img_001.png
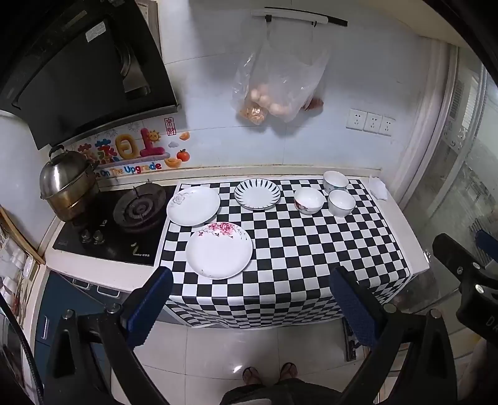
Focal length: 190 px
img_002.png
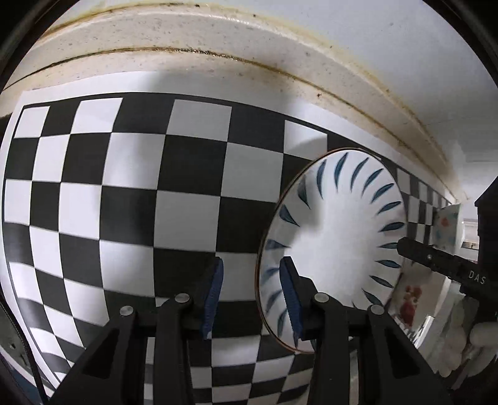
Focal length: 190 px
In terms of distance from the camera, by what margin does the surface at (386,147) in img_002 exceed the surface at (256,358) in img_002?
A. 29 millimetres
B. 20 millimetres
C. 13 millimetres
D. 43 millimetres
D
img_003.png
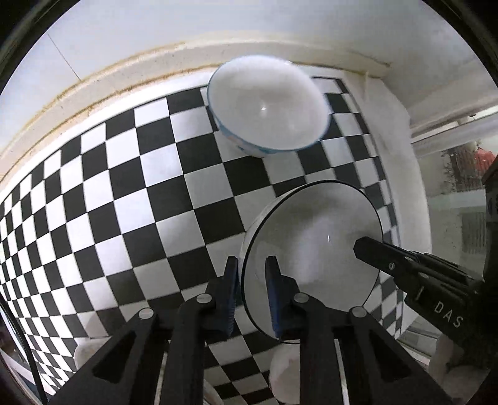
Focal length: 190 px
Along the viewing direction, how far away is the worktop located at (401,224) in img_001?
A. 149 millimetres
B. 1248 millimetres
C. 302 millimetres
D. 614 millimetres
D
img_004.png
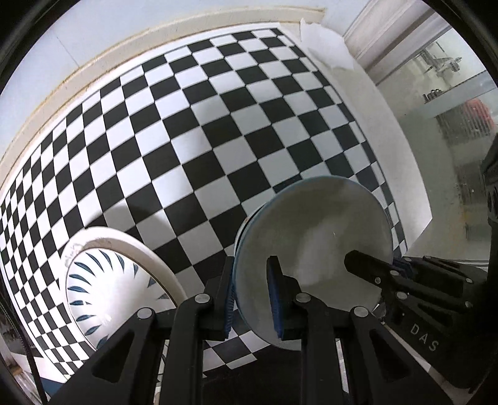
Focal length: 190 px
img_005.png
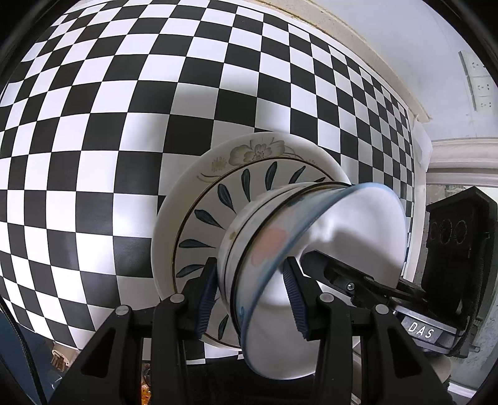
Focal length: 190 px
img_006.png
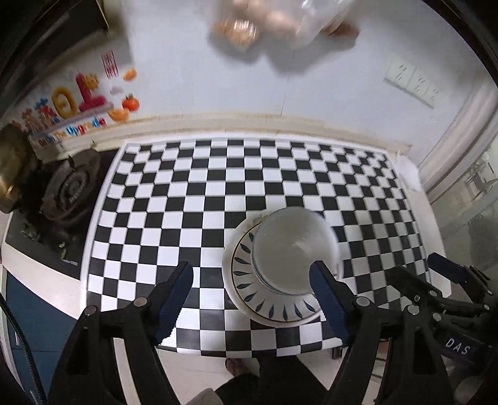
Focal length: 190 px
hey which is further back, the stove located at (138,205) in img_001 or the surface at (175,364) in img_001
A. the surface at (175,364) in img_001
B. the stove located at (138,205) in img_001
A
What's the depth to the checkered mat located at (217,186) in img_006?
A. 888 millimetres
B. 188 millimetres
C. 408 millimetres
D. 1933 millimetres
C
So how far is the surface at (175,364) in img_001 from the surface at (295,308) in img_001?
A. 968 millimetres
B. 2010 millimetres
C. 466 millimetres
A
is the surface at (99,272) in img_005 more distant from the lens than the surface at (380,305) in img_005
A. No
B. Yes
B
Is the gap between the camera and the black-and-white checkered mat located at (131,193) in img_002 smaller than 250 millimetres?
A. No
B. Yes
B
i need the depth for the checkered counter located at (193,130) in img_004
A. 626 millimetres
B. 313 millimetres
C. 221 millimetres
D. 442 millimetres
C
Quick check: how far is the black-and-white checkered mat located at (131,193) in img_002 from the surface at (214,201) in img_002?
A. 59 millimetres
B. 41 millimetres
A
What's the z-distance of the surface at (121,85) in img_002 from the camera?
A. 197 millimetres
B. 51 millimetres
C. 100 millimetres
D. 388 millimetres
C
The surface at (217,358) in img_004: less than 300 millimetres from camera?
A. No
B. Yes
B
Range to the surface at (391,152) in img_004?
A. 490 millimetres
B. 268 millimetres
B
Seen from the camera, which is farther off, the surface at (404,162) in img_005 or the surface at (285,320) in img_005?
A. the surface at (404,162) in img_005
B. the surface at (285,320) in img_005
A
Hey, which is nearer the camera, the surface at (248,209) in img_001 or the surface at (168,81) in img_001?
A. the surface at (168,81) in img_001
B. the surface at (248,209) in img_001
A
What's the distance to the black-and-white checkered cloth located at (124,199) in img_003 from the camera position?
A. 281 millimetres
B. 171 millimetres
B
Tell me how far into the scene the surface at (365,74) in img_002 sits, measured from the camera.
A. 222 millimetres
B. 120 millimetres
B
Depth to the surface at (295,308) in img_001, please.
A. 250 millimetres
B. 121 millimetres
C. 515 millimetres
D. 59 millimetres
C
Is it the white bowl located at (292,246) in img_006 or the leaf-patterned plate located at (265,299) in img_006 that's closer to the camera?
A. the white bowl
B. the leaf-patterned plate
A
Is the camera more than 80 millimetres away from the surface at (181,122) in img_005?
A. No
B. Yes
B
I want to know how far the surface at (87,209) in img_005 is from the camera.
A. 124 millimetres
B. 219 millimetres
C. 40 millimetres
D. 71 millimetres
A
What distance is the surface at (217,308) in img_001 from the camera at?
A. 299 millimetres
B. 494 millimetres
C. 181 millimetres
B
